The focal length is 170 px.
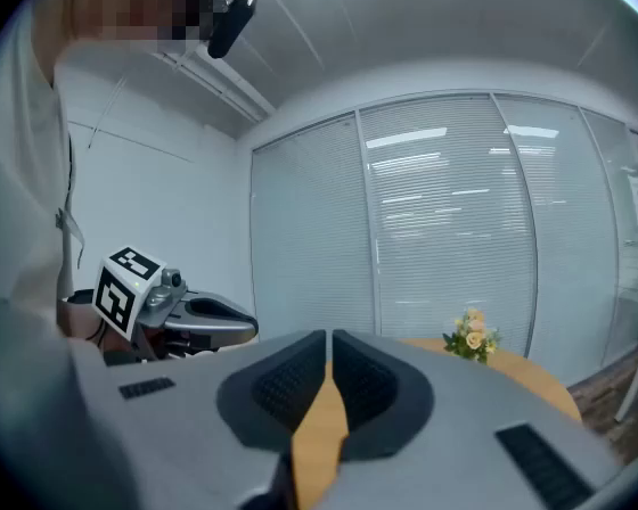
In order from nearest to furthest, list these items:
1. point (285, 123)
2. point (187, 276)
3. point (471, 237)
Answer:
point (471, 237), point (187, 276), point (285, 123)

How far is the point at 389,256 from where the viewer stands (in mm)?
1039

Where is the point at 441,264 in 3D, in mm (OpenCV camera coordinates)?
(736, 66, 900)

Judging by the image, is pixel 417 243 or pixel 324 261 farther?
pixel 324 261

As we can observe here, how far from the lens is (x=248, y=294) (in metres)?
1.500

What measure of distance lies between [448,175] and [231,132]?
2.165 m

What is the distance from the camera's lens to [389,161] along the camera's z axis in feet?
3.336

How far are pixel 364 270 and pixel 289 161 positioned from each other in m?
1.091

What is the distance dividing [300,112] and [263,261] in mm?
1423

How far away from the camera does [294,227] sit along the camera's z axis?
132.2 cm

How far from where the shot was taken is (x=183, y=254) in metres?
1.154

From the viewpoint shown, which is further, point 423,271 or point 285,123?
point 285,123

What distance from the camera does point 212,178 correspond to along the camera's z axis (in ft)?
4.586

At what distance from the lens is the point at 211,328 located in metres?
0.162

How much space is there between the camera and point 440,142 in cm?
85.7

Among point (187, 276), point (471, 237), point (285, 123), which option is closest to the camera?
point (471, 237)

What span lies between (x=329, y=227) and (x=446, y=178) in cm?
84.3

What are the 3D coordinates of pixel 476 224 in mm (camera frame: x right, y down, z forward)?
(945, -171, 794)

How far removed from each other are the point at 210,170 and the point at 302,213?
1.036m

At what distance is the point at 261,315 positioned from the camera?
1474 millimetres

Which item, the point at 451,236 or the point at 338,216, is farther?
the point at 338,216

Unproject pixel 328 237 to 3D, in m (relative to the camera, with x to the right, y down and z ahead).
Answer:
(0.069, -0.125, 1.206)

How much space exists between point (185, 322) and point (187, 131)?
1.883m
